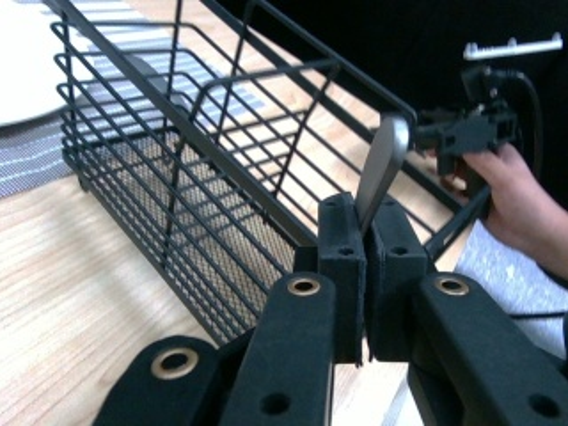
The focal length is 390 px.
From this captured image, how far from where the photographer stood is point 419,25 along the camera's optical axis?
1108 millimetres

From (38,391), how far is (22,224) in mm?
102

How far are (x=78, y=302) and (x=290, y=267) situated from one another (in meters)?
0.131

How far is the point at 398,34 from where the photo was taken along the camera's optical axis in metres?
1.156

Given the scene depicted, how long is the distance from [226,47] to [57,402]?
0.428 m

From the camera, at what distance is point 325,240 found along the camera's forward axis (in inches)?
3.39

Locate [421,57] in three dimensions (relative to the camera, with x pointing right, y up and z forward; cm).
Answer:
(42.0, 47.3, 113.6)

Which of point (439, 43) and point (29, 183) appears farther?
point (439, 43)

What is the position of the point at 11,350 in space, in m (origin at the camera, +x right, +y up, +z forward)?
(-0.128, -0.065, 0.194)

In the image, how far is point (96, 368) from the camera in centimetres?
19.8

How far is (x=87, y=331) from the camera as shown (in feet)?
0.687

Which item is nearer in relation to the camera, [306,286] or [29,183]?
[306,286]

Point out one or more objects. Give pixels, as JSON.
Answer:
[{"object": "flat grey metal utensil handle", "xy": [386, 160]}]

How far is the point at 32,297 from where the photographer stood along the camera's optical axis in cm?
21.3

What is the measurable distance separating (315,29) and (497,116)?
1151 mm

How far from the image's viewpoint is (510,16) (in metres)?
0.961

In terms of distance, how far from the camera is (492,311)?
0.205 ft

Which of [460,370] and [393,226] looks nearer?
[460,370]
